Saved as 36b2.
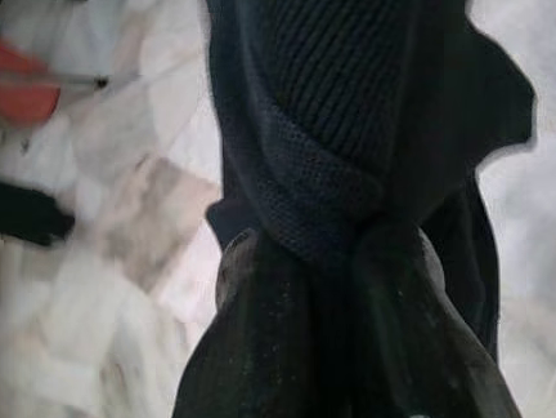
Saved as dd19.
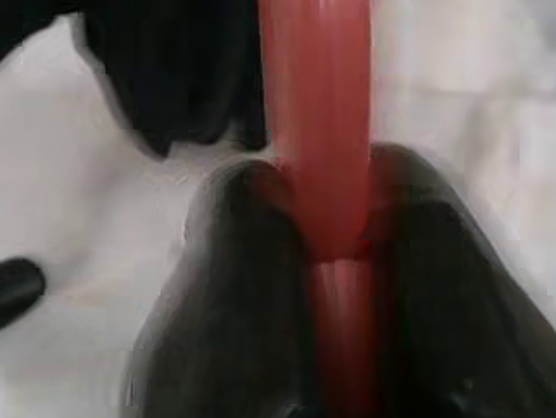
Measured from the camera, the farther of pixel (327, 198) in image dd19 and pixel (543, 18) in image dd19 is pixel (543, 18) in image dd19.
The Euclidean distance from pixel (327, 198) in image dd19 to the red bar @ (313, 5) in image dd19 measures 1.9 cm.
